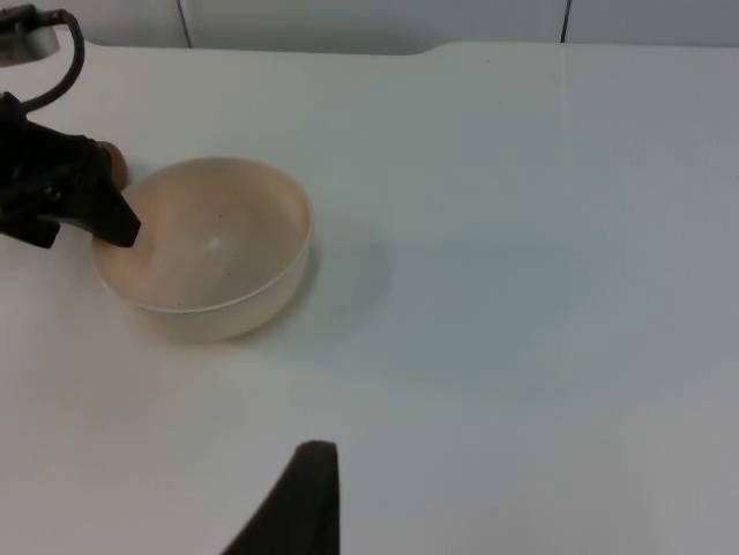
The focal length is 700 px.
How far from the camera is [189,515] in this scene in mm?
408

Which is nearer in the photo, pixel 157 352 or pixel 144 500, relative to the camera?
pixel 144 500

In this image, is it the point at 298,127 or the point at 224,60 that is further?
the point at 224,60

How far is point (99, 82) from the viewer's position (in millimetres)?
715

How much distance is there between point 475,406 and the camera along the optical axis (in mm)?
444

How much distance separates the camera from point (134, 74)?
72.3 cm

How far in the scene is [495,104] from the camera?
2.150 feet

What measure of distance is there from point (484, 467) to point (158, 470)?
195 mm

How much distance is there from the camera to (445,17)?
0.717 meters

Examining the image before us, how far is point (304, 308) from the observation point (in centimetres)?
50.5

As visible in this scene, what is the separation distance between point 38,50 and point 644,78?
525 mm

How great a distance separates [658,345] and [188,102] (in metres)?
0.478

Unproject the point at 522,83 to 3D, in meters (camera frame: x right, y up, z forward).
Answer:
(0.147, 0.204, 0.676)

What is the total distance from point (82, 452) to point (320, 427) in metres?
0.147

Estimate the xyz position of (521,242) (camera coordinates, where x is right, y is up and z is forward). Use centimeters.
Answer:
(11.7, 4.2, 53.7)

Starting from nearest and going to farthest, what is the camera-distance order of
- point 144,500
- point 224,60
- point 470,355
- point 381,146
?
1. point 144,500
2. point 470,355
3. point 381,146
4. point 224,60

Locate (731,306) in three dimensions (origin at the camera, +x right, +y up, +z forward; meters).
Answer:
(0.248, -0.006, 0.486)

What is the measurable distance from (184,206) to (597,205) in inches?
12.56

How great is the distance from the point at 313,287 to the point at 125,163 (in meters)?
0.205

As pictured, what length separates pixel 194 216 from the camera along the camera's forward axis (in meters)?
0.523

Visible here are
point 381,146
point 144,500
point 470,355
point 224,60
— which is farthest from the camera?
point 224,60

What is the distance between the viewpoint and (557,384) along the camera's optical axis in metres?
0.452

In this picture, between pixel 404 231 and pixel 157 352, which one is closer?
pixel 157 352
